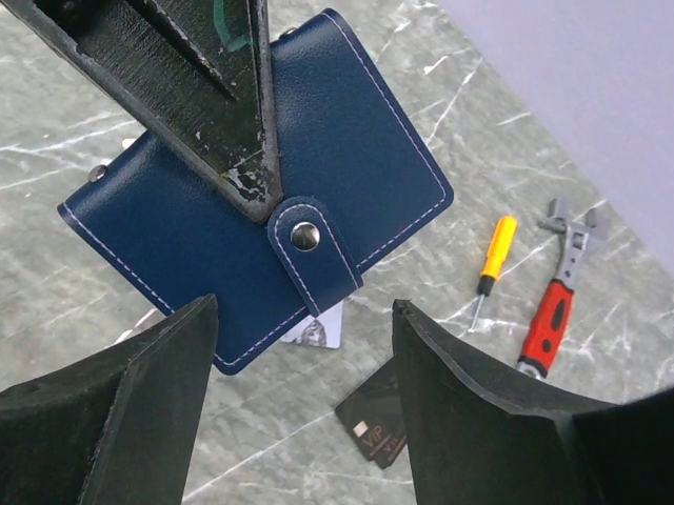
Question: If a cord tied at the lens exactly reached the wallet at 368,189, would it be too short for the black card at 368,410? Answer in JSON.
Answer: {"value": "yes"}

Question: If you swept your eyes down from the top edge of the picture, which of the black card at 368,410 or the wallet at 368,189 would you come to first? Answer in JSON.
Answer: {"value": "the wallet"}

